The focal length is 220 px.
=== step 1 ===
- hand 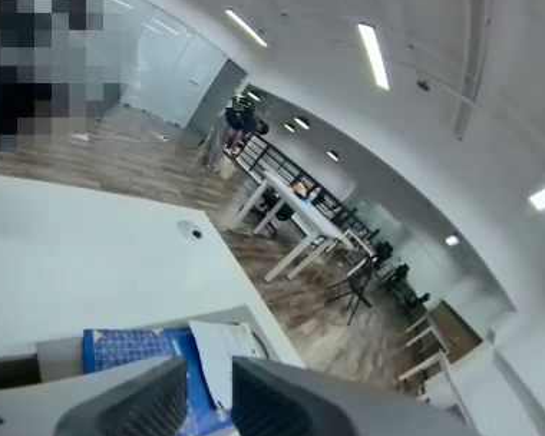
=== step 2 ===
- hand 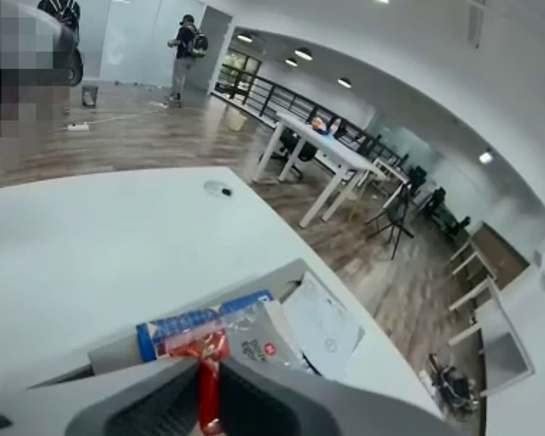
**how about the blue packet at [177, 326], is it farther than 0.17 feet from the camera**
Yep.

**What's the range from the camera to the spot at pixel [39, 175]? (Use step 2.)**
About 3.3 feet.

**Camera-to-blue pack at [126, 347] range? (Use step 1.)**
About 0.4 feet.

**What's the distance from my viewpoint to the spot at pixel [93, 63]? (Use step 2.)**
About 10.3 feet.

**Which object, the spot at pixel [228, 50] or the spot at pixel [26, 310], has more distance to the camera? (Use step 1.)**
The spot at pixel [228, 50].

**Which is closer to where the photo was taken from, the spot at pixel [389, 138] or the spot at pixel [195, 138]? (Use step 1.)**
The spot at pixel [389, 138].

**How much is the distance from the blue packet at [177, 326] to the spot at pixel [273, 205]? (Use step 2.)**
About 6.7 feet.

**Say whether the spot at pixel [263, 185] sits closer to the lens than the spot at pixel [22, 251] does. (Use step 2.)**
Nope.

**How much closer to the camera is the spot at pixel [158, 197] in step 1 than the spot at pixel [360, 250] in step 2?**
1.5 feet.

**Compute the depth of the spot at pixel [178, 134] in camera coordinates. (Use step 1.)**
About 15.2 feet.

